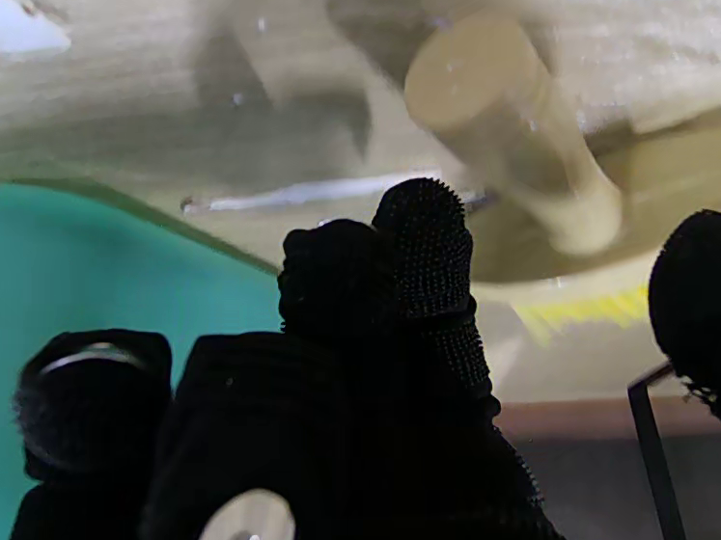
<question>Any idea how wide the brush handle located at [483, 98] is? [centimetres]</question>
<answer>about 1.9 centimetres</answer>
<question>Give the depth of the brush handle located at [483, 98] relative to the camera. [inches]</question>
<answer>about 3.1 inches</answer>
